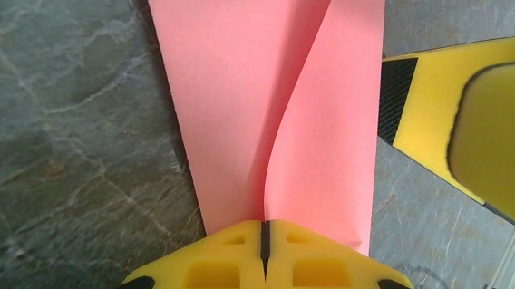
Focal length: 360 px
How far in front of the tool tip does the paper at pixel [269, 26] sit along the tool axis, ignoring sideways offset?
0.016 m
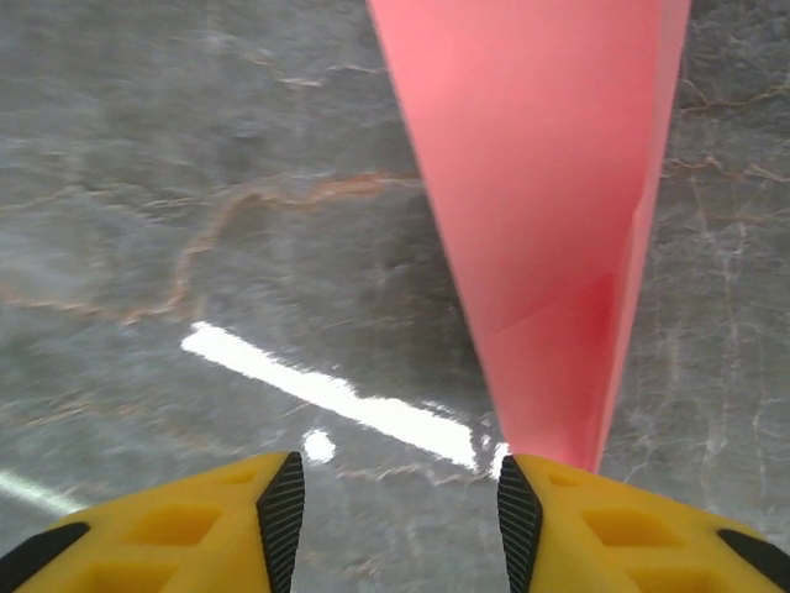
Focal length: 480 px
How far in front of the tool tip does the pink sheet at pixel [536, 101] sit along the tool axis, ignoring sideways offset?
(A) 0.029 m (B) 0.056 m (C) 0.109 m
B
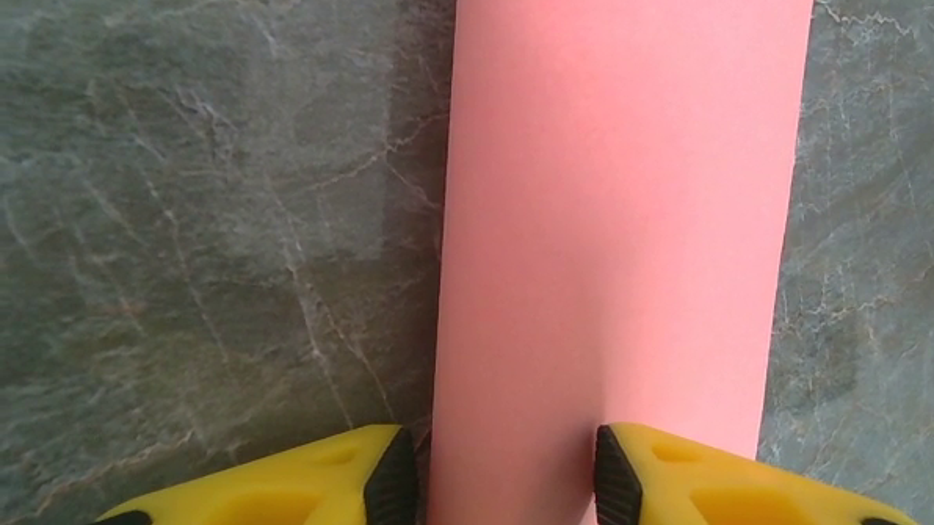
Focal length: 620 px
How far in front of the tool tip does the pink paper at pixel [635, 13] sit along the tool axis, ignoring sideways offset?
0.029 m
